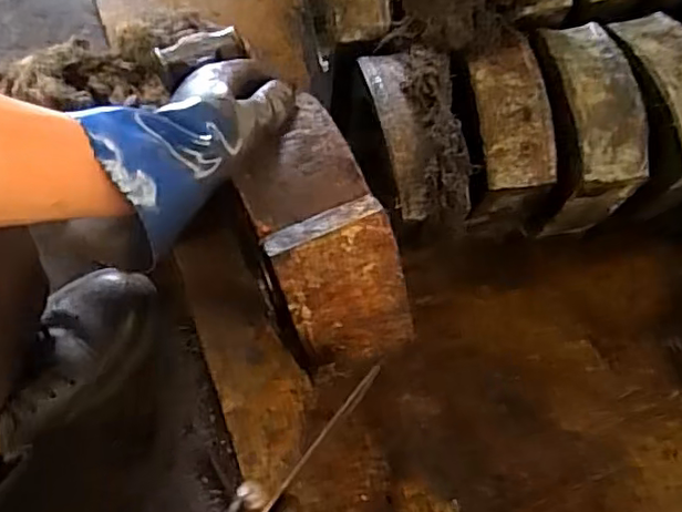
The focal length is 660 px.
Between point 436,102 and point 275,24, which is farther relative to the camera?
point 275,24

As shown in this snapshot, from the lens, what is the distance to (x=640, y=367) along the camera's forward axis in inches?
25.60

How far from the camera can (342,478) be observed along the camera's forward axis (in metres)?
0.614

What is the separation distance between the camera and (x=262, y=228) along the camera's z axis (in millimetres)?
461

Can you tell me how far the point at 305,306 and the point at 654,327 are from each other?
1.298ft

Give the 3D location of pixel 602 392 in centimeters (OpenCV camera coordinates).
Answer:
(25.6, 13.4, 64.5)

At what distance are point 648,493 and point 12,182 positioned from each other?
59.2cm

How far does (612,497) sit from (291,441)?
0.303 metres

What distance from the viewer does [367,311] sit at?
48.6 cm

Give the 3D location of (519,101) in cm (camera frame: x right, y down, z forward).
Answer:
(14.5, -12.5, 53.6)

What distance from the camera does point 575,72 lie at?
0.545 m

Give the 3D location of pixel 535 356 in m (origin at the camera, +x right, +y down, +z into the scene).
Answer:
(0.194, 0.100, 0.659)

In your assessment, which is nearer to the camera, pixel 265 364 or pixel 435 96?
pixel 435 96

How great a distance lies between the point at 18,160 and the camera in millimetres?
341

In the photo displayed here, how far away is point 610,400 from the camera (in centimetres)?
64.3

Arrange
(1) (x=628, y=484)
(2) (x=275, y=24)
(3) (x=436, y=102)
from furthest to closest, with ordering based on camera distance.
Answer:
(2) (x=275, y=24)
(1) (x=628, y=484)
(3) (x=436, y=102)

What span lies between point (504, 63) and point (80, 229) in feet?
1.432

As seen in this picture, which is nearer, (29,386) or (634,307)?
(29,386)

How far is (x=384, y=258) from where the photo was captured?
0.467 meters

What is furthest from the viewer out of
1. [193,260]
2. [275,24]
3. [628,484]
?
[275,24]

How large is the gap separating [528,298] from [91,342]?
42.6cm

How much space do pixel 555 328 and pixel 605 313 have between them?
0.177 feet

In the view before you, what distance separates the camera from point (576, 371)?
65.3 centimetres
